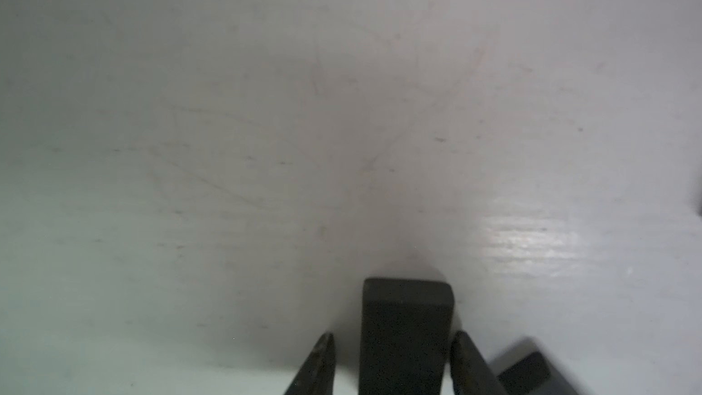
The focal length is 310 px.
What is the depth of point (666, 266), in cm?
8.4
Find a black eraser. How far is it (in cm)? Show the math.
Pixel: (406, 307)
Edge pixels: (360, 351), (447, 355)
Size in pixels = √((447 − 360)² + (355 − 351)²) = 87 px
True size ≈ 2.4 cm
Distance = focal length × true size ÷ size in pixels = 310 × 2.4 ÷ 87 = 8.6 cm
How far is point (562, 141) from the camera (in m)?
0.07
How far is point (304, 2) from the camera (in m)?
0.07
